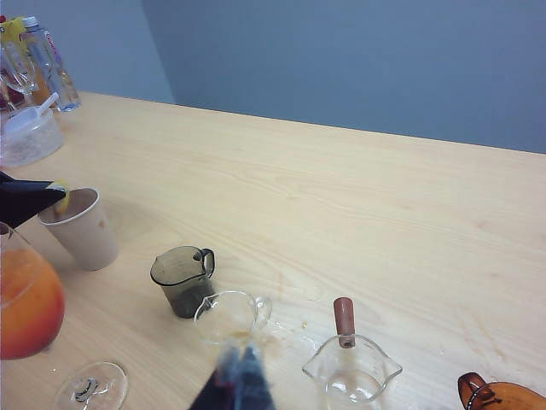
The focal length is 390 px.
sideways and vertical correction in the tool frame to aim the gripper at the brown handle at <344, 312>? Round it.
Right: 0.07 meters, down: 0.19 meters.

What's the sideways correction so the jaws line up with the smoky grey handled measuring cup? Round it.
Left: 0.10 meters.

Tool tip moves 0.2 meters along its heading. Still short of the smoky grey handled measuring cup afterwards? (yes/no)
Yes.

